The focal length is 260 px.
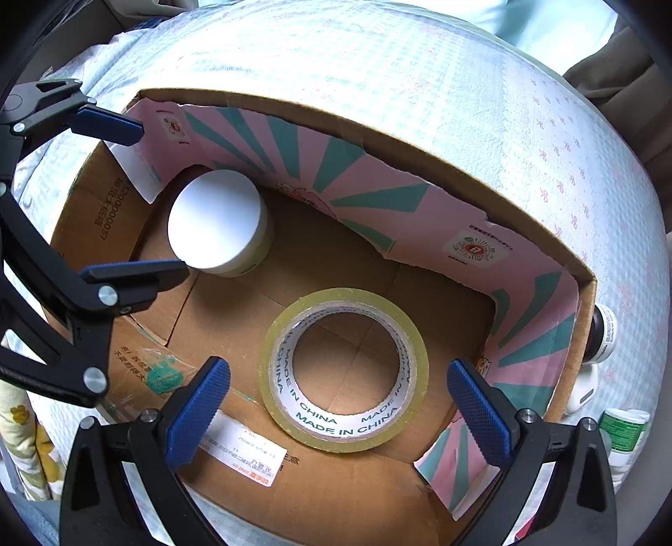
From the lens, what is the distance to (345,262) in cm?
17.9

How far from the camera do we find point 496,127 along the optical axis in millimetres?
192

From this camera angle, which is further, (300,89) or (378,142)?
(300,89)

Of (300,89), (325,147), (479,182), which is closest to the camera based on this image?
(479,182)

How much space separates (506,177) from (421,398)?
0.668 ft

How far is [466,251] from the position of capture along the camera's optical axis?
0.12 meters

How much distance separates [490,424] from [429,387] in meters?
0.10

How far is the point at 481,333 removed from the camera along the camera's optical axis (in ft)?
0.54

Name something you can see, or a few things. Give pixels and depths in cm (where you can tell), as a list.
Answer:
- white jar (602, 332)
- white shipping label (239, 449): 10.7 cm

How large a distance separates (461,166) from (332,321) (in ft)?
0.55

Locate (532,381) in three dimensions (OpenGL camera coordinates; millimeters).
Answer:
(98, -47, -95)

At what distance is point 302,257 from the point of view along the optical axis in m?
0.18

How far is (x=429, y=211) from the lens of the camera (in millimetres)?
107

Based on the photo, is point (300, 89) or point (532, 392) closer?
point (532, 392)

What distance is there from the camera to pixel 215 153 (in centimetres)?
15.4

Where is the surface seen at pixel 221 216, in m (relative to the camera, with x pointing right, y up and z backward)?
(-0.071, 0.044, -0.145)

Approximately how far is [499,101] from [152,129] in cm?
35.8

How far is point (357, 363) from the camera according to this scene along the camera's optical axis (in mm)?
171
